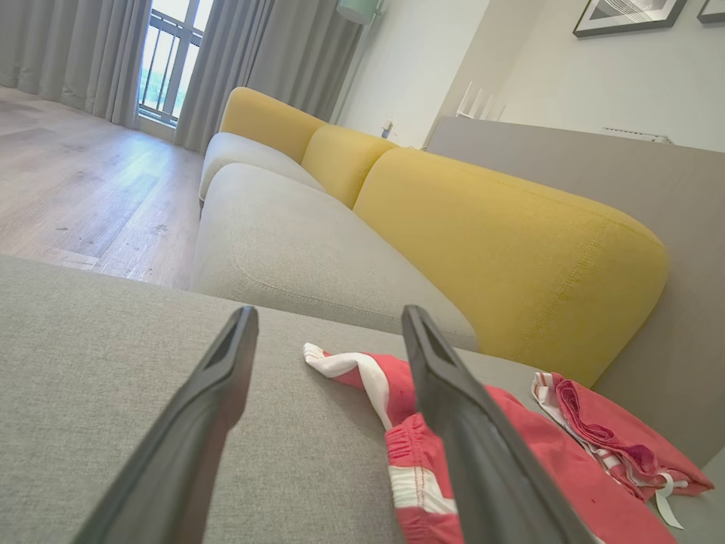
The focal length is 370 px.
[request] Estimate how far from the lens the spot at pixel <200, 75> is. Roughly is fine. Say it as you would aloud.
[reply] ten feet
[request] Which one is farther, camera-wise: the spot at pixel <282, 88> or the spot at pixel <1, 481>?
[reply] the spot at pixel <282, 88>
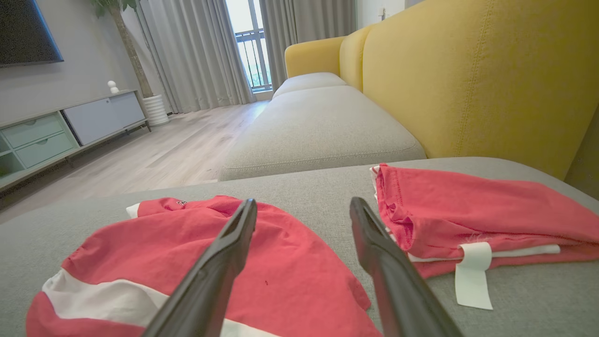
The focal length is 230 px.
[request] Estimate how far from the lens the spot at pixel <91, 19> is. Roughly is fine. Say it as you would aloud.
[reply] eight feet
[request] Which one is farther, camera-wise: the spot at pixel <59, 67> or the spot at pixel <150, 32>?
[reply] the spot at pixel <150, 32>
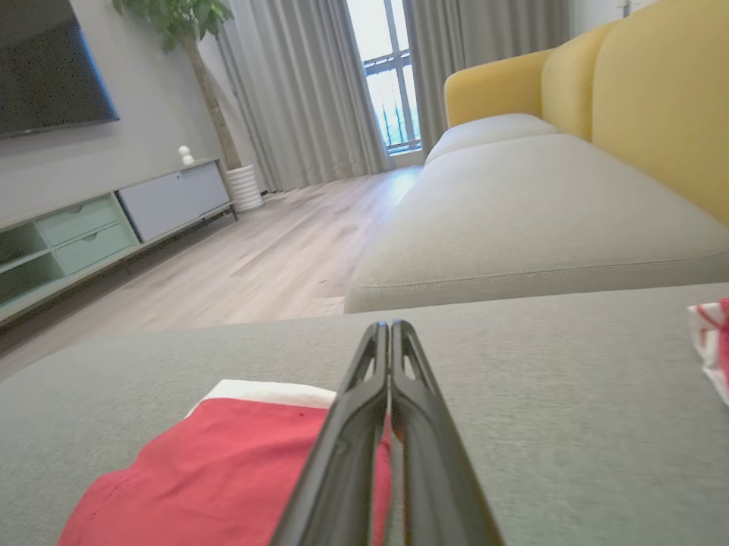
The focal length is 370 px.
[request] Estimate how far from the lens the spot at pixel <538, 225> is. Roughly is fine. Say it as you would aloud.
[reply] two feet
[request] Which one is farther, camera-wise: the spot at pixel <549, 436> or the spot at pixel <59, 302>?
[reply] the spot at pixel <59, 302>
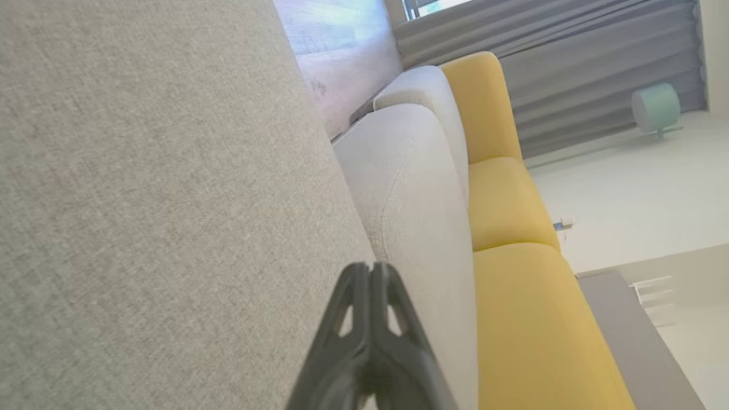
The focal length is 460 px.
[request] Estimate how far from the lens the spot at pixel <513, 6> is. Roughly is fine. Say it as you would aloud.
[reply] eleven feet
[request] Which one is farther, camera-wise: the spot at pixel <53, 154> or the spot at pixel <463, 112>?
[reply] the spot at pixel <463, 112>
